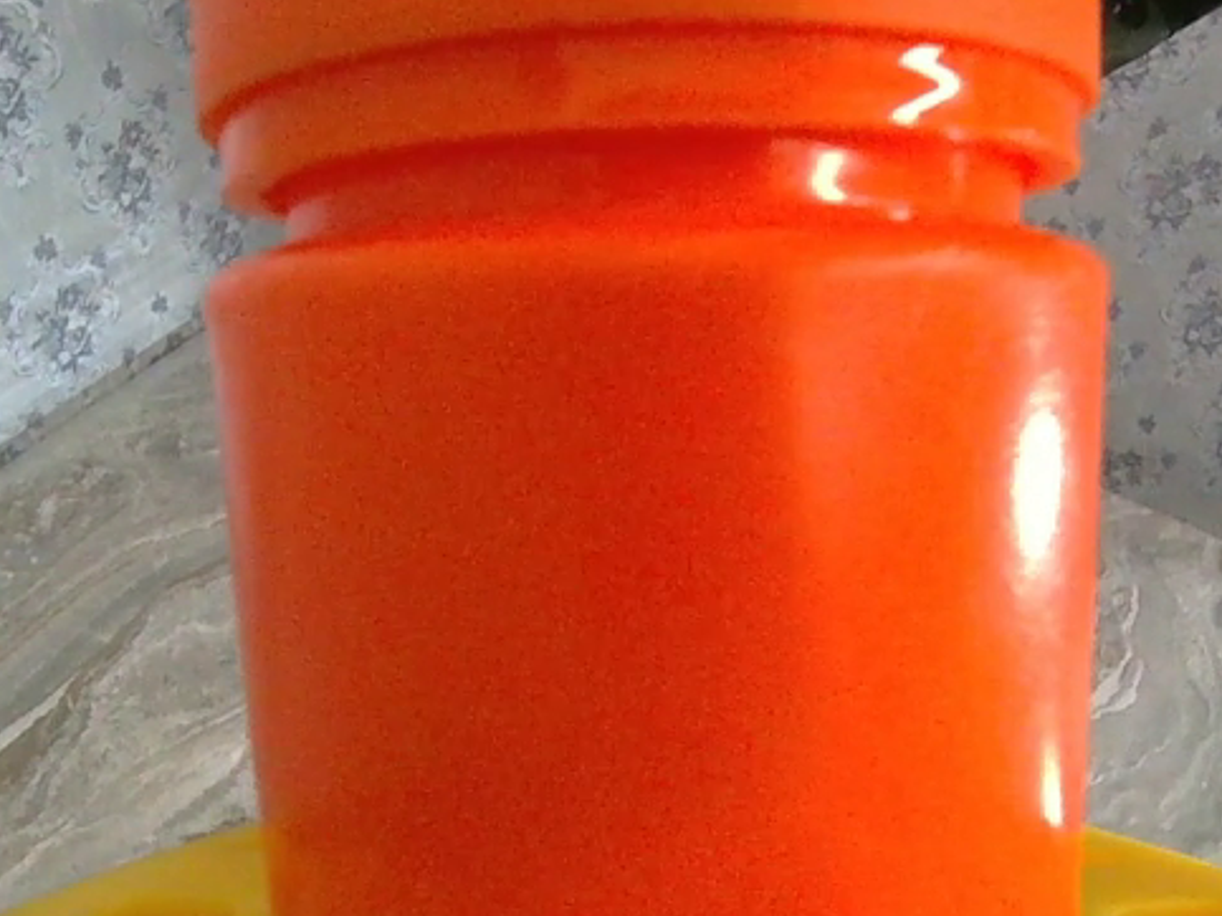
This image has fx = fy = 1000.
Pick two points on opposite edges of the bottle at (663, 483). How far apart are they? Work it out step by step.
True size ~ 4.8 cm
Edges: (231, 483), (1099, 483)
Size in pixels = 1099 - 231 = 868 px
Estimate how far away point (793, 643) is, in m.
0.047
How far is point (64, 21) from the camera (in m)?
0.429
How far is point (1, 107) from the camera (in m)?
0.417
